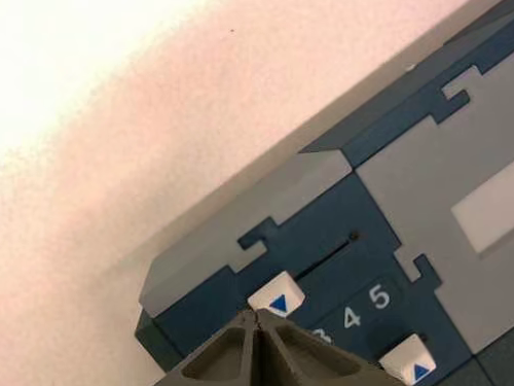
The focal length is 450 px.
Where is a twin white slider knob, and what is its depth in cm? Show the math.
Position in the image: (409, 365)
Edge pixels: (396, 346), (420, 379)
Size in pixels = sqrt((420 - 396)**2 + (379 - 346)**2) = 41 px
True size ~ 1.5 cm
Distance = focal length * true size / size in pixels = 450 * 1.5 / 41 = 16.5 cm
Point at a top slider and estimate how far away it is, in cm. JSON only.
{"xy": [283, 301], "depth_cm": 17.1}
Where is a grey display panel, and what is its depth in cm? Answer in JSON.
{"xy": [513, 195], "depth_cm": 18.2}
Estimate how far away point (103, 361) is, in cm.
26.9
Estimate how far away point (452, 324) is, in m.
0.190
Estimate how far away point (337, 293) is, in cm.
18.2
